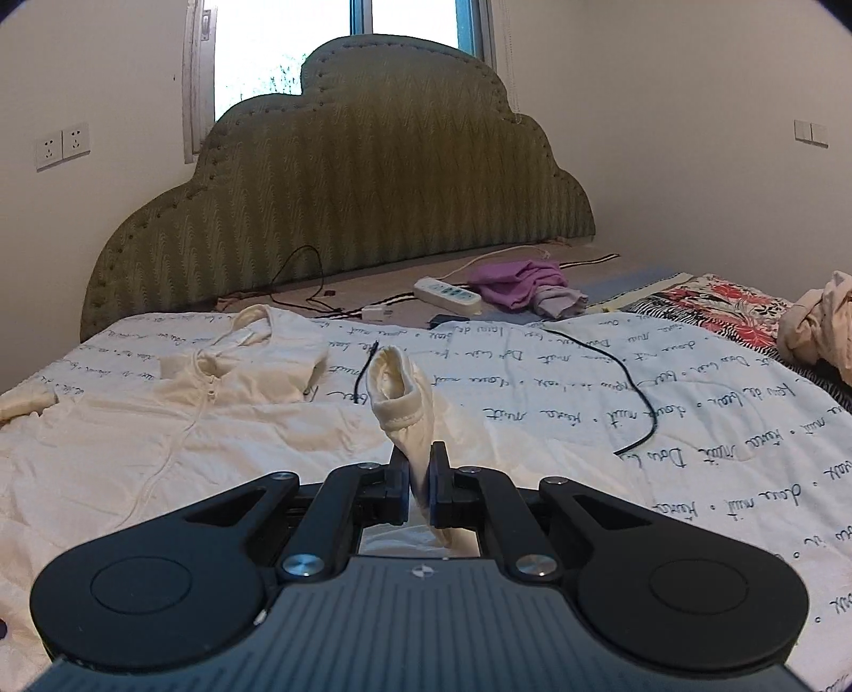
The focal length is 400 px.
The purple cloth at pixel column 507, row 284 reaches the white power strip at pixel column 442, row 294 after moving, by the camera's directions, 0.146 m left, 0.027 m down and 0.020 m back.
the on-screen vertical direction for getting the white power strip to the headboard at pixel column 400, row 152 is up
